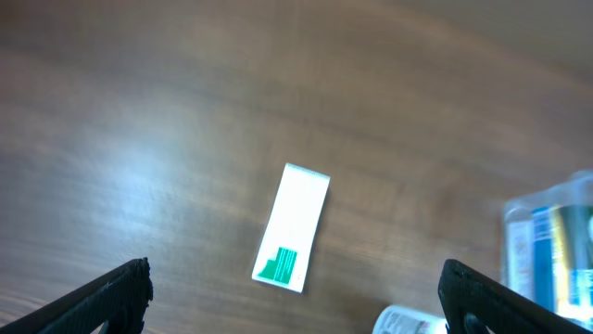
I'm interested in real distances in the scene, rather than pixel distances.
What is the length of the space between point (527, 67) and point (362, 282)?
0.436 meters

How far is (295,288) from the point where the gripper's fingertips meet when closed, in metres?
0.206

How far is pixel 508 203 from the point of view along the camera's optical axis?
1.268ft

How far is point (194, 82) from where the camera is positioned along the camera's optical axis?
36.1cm

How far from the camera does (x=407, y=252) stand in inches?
13.67

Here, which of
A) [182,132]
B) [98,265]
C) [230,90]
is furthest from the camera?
[230,90]

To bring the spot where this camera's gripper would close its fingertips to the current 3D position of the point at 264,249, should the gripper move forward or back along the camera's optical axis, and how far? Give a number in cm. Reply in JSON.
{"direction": "forward", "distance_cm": 19.5}

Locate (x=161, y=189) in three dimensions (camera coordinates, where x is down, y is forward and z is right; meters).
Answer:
(0.023, 0.318, -0.144)

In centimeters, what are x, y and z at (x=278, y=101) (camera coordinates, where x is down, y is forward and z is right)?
(-8.2, 37.4, -2.4)

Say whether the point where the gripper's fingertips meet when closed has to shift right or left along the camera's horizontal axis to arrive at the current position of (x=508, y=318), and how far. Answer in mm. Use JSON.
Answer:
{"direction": "right", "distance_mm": 47}

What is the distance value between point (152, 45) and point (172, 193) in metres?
0.187

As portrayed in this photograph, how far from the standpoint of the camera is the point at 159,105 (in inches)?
13.56

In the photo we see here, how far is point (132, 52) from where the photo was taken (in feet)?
1.170

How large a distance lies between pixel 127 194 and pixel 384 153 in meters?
0.298

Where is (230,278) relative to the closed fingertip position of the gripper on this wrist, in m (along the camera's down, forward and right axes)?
(0.079, 0.210, -0.067)

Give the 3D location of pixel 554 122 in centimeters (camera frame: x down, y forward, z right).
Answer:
(-6.9, 45.0, 38.9)

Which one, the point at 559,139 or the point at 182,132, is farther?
the point at 559,139

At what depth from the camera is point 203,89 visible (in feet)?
1.182

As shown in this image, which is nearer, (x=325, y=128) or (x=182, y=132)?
(x=182, y=132)

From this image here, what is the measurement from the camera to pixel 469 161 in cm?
40.0

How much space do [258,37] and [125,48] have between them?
0.161 m

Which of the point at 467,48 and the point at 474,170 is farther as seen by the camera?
the point at 467,48

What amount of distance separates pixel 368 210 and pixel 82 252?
0.986 feet

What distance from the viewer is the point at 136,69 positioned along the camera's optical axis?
1.154 feet

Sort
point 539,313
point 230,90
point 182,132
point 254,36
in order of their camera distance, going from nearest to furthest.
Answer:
point 539,313, point 182,132, point 230,90, point 254,36

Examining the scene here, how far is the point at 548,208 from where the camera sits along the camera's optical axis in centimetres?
32.3
